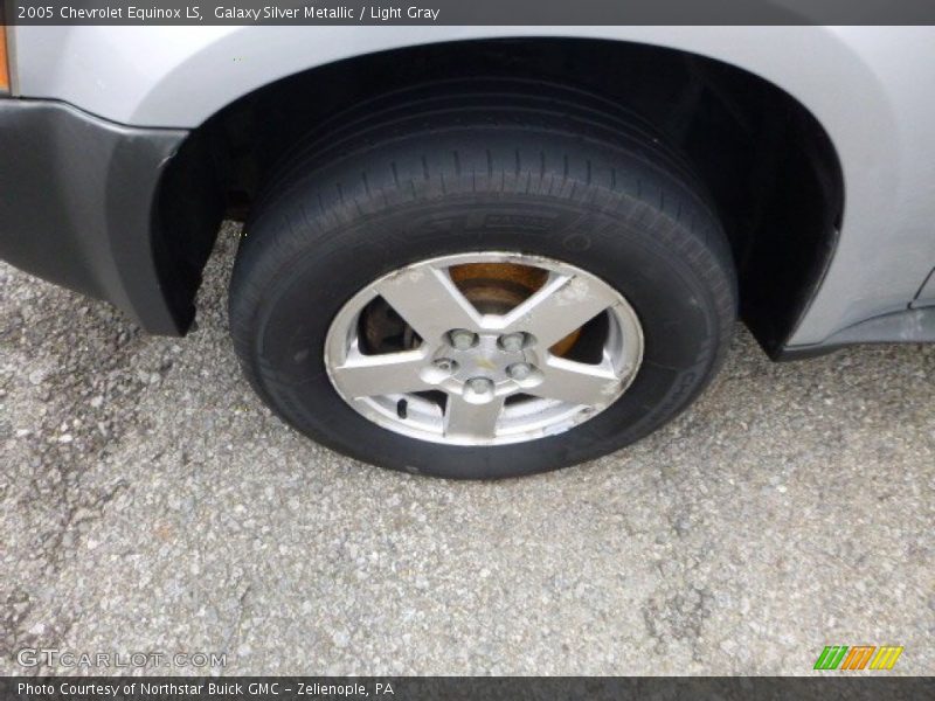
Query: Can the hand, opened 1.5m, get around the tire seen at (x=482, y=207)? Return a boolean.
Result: True
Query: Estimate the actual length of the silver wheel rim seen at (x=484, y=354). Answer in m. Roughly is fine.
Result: Roughly 0.5m.
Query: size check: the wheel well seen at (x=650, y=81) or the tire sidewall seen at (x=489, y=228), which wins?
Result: The wheel well.
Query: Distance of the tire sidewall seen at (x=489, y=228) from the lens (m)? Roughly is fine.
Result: Roughly 1.7m.
